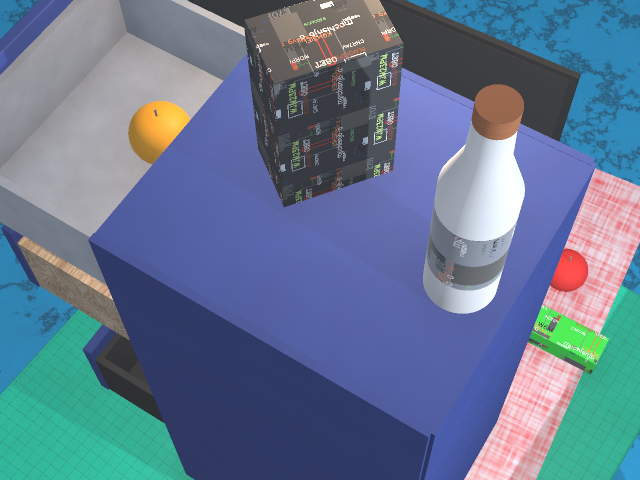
nearer of the spot at (199, 313) and the bottle at (476, 207): the bottle at (476, 207)
the spot at (109, 10) distance to camera: 108 centimeters
d(the bottle at (476, 207), the spot at (338, 248)): 18 centimeters
